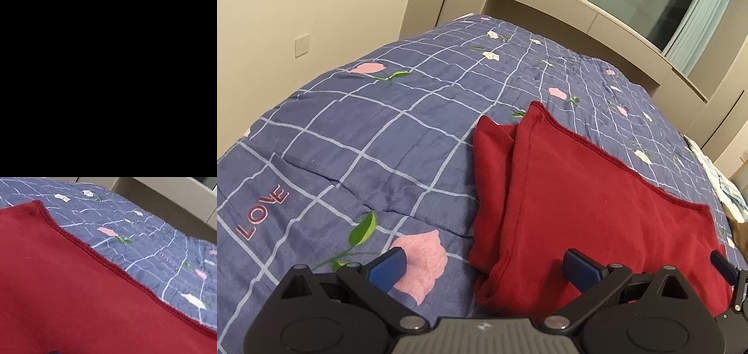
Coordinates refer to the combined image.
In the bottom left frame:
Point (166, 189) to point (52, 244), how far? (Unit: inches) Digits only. 59.5
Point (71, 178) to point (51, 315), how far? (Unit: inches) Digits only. 71.5
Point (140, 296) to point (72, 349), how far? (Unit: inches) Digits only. 5.6
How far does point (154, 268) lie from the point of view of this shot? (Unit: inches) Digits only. 17.9
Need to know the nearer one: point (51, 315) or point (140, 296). point (51, 315)
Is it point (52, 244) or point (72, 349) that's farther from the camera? point (52, 244)
